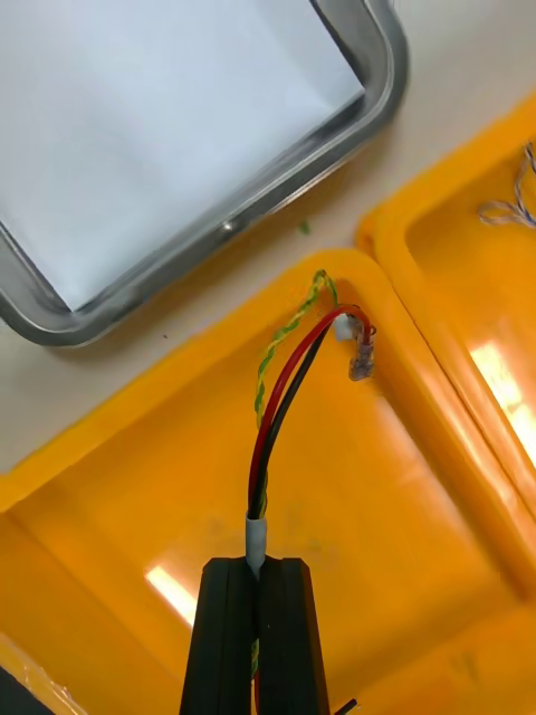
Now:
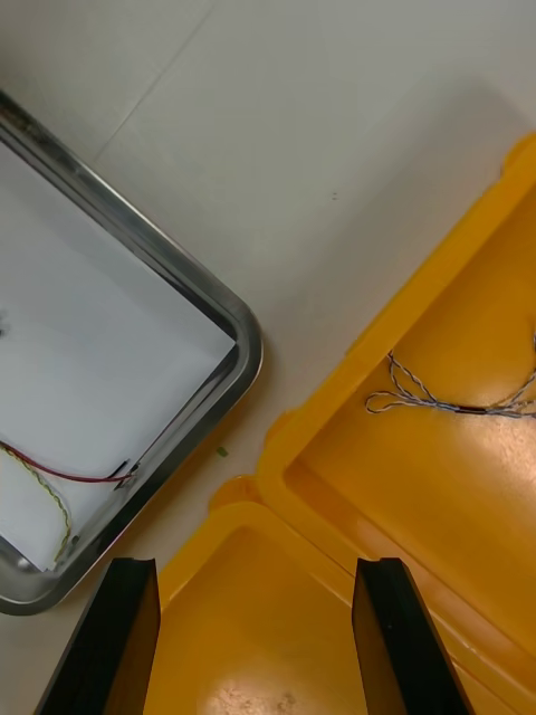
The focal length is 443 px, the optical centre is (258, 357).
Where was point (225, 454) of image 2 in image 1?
[307, 231]
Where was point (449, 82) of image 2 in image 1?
out of view
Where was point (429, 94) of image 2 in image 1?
out of view
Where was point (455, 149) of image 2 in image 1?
out of view
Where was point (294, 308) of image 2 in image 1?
[437, 71]
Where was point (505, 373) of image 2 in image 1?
out of view
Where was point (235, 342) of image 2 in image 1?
[363, 88]
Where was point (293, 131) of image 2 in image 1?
out of view
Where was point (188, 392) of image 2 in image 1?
[287, 140]
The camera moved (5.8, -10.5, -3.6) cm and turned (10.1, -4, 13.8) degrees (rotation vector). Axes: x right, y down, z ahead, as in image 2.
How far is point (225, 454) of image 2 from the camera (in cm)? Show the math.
Same point in image 1: (307, 231)
Lens distortion: small
Without the rotation = (307, 231) rotated by (-10.1, 4, -13.8) degrees = (315, 299)
Shift in y = 299 - 454 = -155 px
Pixels from centre = 299 - 357 = -58 px
Depth = (focal length · move down - pixels from centre · move ahead) / shift = (443 · (-10.5) - (-58) · (-3.6)) / (-155) = (-4651.5 - 208.8) / (-155) = -4860.3 / (-155) = 31.4 cm
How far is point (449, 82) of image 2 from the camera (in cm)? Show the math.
Same point in image 1: out of view, so can't triangulate
Depth by eye ≈ 29.2 cm
